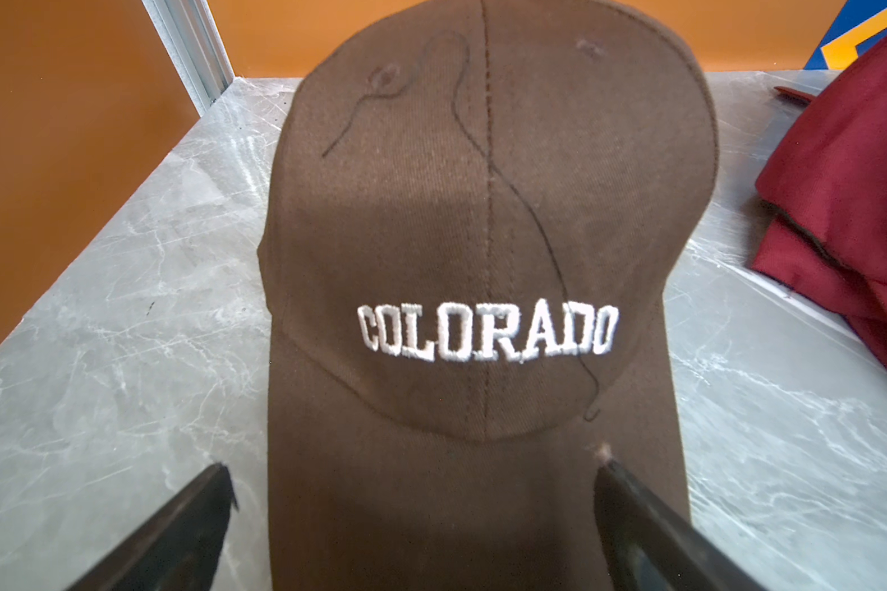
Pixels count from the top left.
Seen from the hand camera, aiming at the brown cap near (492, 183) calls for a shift up.
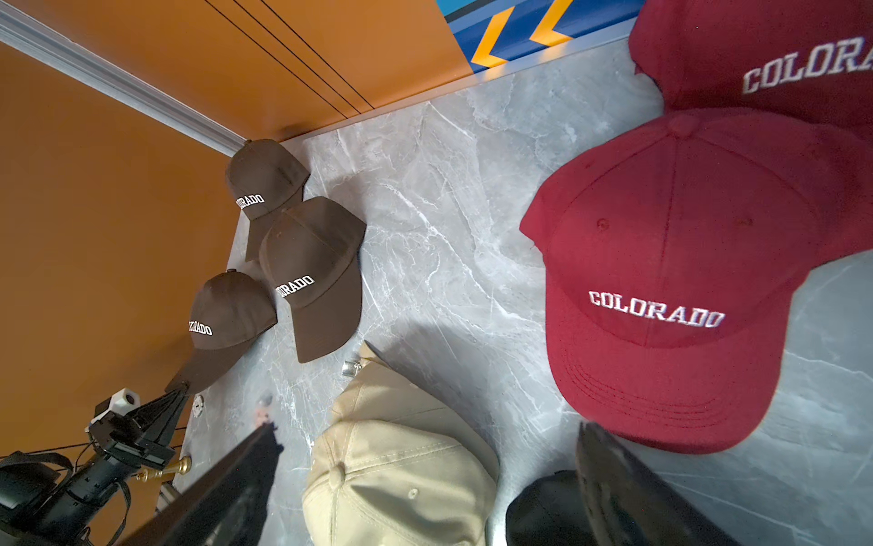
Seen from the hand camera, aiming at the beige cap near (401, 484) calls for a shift down.
